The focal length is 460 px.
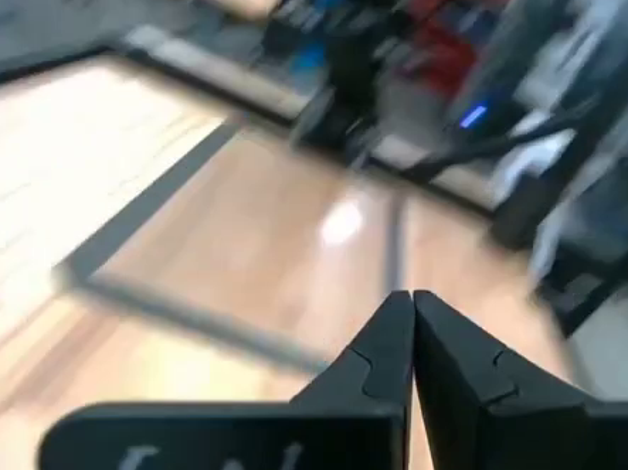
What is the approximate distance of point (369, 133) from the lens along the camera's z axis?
29.46 inches

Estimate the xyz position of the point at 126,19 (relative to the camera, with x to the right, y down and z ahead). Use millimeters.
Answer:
(-1298, -1521, 3397)

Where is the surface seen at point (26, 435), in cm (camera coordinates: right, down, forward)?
(-15.9, 11.2, 27.7)

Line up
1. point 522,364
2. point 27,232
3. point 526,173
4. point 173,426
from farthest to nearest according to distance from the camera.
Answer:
1. point 526,173
2. point 27,232
3. point 522,364
4. point 173,426

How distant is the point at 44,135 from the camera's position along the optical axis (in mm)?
515

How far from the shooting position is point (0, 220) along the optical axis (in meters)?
0.400

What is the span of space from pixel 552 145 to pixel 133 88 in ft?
2.110

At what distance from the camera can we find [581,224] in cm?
80.6

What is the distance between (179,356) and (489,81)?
4.124m

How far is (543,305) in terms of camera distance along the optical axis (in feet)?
1.973

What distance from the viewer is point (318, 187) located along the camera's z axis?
64.3cm

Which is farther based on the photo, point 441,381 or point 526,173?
point 526,173

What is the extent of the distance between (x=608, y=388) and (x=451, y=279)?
1.832m

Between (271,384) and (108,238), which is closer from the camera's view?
(271,384)

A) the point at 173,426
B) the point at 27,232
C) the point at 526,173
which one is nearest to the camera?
the point at 173,426

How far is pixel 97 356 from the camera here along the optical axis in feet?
1.082

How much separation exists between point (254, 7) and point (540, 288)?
5.417ft

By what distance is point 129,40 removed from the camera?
0.776m

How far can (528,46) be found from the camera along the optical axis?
11.687 ft

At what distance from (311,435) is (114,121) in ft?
2.043

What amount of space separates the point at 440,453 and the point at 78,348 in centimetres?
31.2

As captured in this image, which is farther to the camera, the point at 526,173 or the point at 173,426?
the point at 526,173

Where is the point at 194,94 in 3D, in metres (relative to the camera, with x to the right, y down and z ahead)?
(-0.182, -0.221, 0.745)
